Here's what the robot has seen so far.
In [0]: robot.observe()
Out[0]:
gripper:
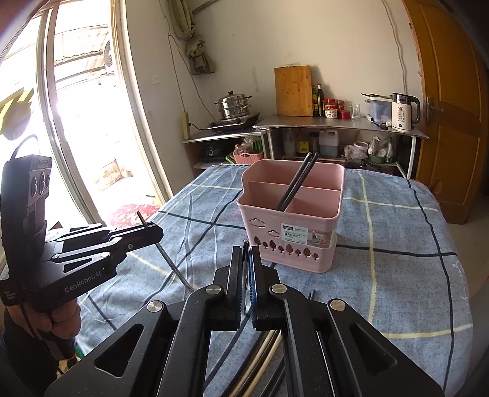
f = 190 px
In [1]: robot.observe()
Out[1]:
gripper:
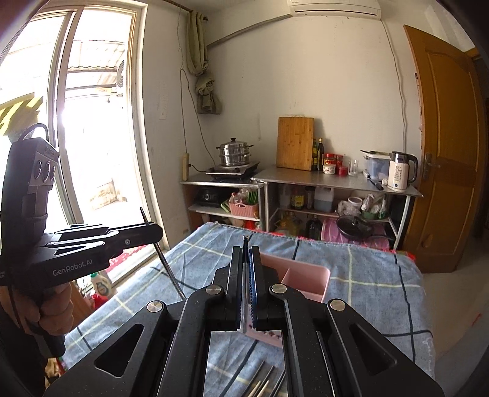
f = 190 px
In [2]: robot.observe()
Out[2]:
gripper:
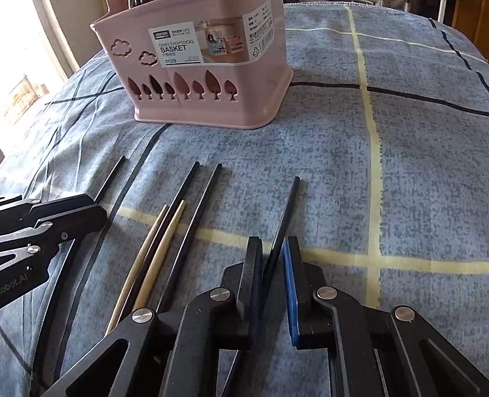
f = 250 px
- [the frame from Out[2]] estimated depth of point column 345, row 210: 13 cm
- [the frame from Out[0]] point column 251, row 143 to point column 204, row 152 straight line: 48 cm
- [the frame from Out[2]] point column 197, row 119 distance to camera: 20 cm
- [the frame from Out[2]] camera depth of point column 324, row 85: 20 cm
